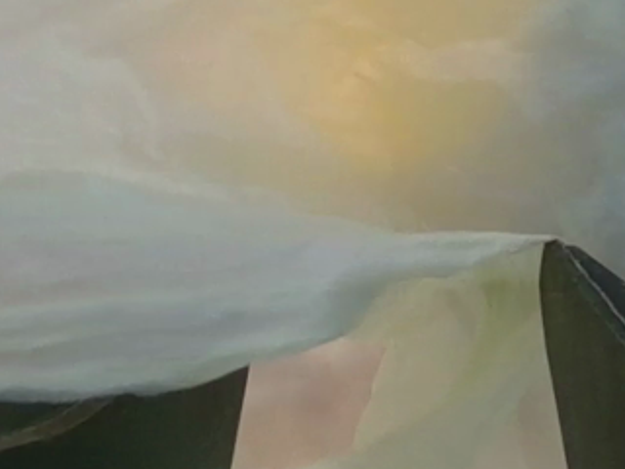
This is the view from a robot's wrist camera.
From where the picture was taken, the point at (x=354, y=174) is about 0.19 metres away.
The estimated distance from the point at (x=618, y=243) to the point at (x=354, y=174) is 0.06 metres.
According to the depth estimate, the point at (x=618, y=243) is 0.18 metres from the camera.
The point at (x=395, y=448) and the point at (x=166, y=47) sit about 0.10 metres from each other.
